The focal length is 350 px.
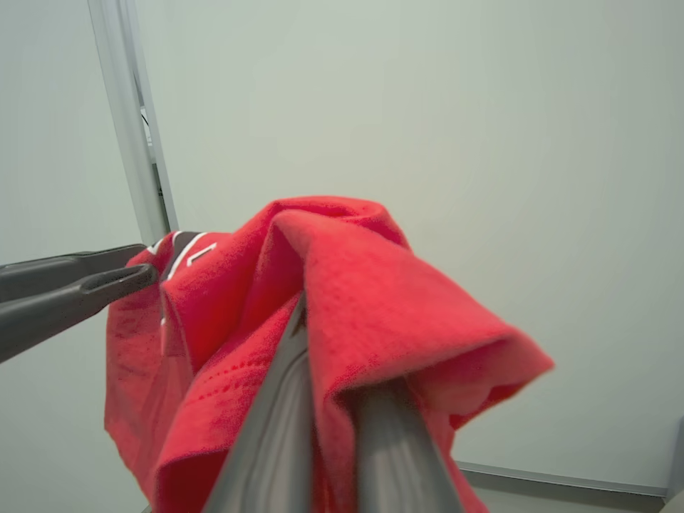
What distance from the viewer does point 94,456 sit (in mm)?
566

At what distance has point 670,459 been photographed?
58.1 cm

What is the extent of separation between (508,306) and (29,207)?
0.82 m

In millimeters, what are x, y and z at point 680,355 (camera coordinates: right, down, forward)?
(521, 153, 543)

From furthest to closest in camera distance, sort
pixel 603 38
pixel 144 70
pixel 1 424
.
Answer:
pixel 144 70, pixel 1 424, pixel 603 38

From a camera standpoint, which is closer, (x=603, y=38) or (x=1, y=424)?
(x=603, y=38)

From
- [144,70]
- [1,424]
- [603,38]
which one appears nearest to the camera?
[603,38]

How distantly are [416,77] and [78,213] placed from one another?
593 mm

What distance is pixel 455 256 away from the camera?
0.62 m

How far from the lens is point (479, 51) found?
0.52 m

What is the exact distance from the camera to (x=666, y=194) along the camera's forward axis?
505mm

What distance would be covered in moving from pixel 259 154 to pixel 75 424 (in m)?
0.56

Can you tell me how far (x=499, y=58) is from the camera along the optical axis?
514mm

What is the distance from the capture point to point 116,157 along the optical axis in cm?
60.3

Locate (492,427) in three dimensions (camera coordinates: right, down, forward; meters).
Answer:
(0.284, 0.324, 0.669)

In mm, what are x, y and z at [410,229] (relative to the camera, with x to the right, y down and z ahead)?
(120, -48, 627)

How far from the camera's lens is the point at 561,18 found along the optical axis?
1.577ft

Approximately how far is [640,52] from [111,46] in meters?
0.84

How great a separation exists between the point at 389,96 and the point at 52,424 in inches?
29.62

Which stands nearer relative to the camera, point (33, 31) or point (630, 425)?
point (33, 31)

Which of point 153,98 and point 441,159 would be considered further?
point 153,98

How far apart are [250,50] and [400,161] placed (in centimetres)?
33.4

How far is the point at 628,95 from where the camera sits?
488mm
